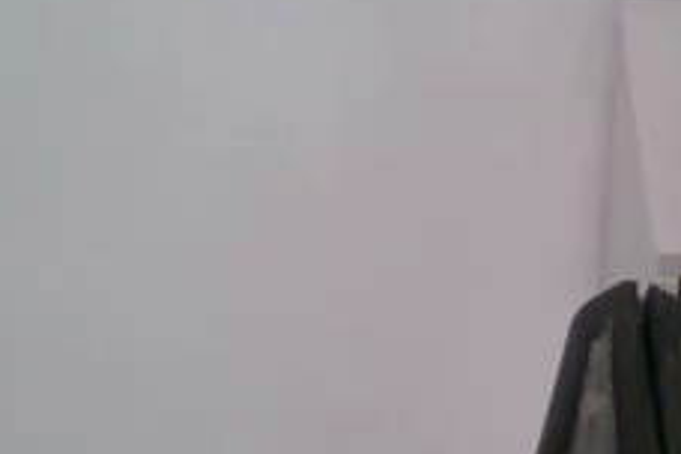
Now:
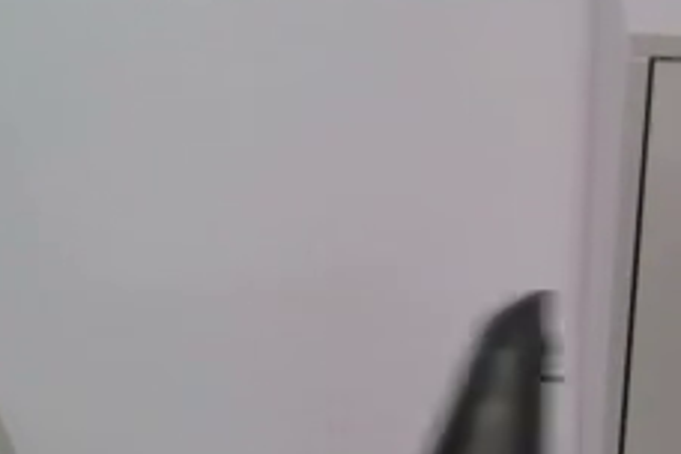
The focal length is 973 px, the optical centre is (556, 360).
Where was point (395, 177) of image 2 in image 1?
[395, 300]
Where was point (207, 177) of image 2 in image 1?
[193, 300]
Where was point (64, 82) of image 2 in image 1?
[37, 205]
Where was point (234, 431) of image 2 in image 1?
out of view
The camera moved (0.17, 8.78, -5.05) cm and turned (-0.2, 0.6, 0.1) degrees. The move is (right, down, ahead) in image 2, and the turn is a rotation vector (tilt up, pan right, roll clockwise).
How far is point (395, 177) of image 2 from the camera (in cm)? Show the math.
In image 1: (395, 300)
Lens distortion: small
With the camera's turn undone = (395, 300) rotated by (0.2, -0.6, -0.1) degrees = (384, 297)
Shift in y = 297 - 177 = 120 px
Pixels from centre = 297 - 360 = -63 px
Depth = (focal length * move down - pixels from centre * move ahead) / shift = (973 * 8.78 - (-63) * (-5.05)) / 120 = (8542.94 - 318.15) / 120 = 8224.79 / 120 = 68.5 cm
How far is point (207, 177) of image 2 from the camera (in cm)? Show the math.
In image 1: (193, 300)
Lens distortion: small
With the camera's turn undone = (193, 300) rotated by (0.2, -0.6, -0.1) degrees = (181, 297)
Shift in y = 297 - 177 = 120 px
Pixels from centre = 297 - 360 = -63 px
Depth = (focal length * move down - pixels from centre * move ahead) / shift = (973 * 8.78 - (-63) * (-5.05)) / 120 = (8542.94 - 318.15) / 120 = 8224.79 / 120 = 68.5 cm
